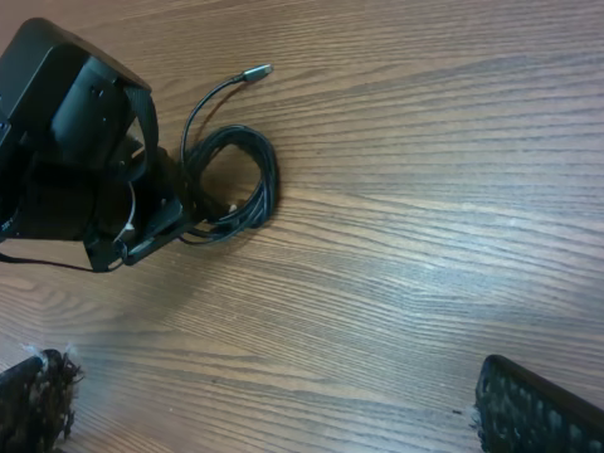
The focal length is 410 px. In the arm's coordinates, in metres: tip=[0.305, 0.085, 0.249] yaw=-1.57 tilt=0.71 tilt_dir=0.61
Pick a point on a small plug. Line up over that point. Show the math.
Small plug: pixel (257, 72)
Spot straight below the gripper: (425, 309)
Error right in the picture: about -0.158 m
Error up in the picture: about 0.236 m
Picture right, in the arm's axes = (cos(yaw), sin(yaw)) = (cos(-1.57), sin(-1.57)) = (0.001, -1.000)
Picture up, in the arm's axes = (-sin(yaw), cos(yaw)) = (1.000, 0.001)
Move = error right * picture right + error up * picture up = -0.158 * (0.001, -1.000) + 0.236 * (1.000, 0.001) = (0.236, 0.158) m
Target = tip + move = (0.305, 0.085) + (0.236, 0.158) = (0.541, 0.243) m
Distance to move = sqrt(0.236^2 + 0.158^2) = 0.284 m
Lined up already (within 0.02 m)? 0.284 >= 0.02, so no
